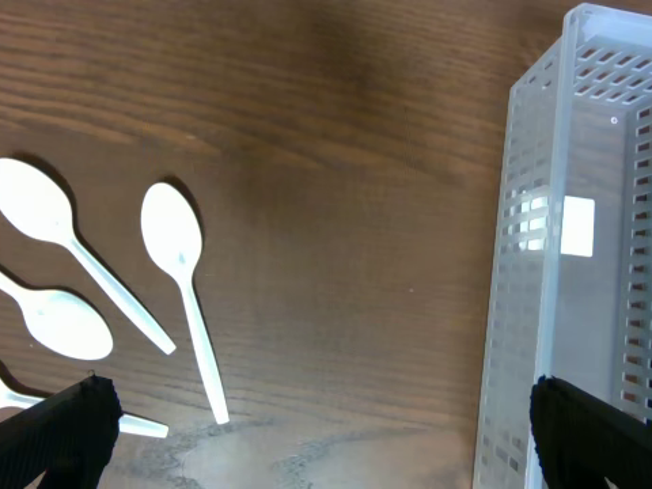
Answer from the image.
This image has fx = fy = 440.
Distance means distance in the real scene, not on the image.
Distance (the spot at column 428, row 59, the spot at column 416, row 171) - 0.090 m.
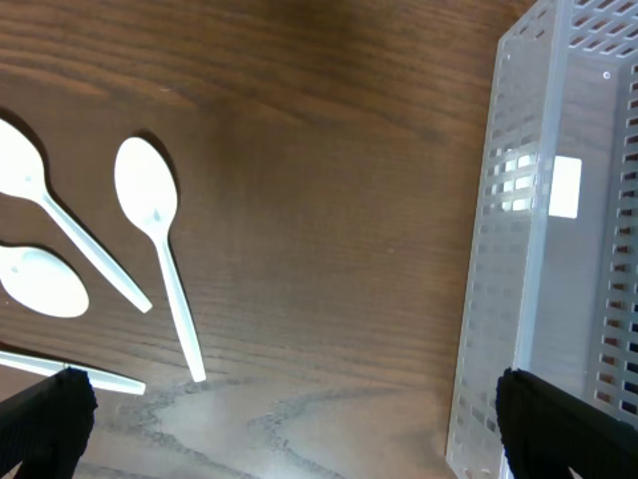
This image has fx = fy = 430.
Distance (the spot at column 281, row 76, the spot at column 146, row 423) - 0.258 m.
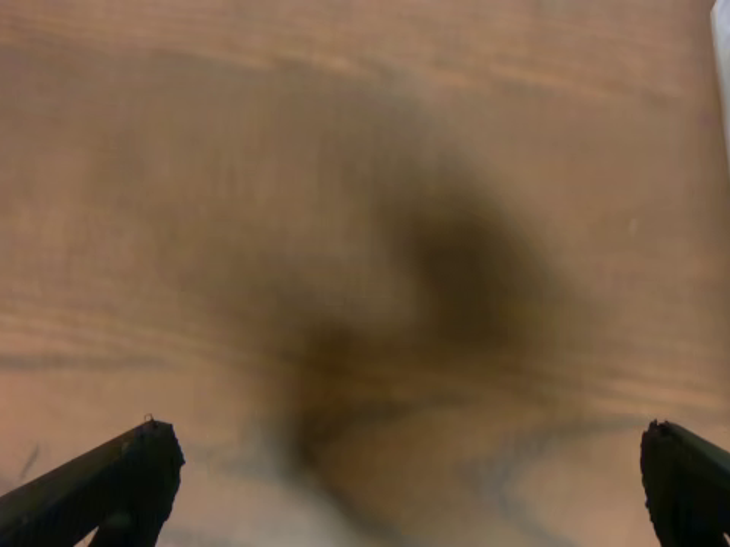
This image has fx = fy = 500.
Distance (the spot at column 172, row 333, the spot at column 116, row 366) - 0.029 m.
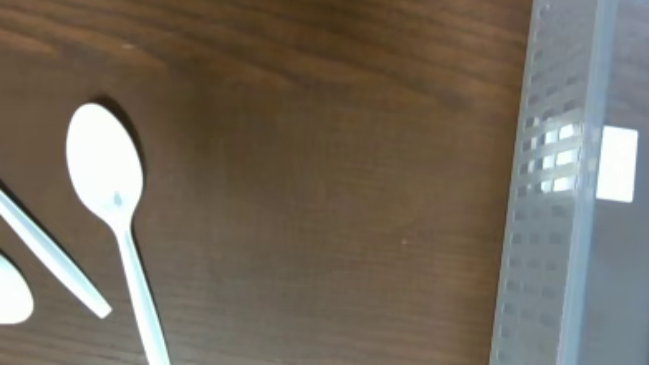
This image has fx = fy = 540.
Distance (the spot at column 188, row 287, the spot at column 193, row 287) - 0.003 m.
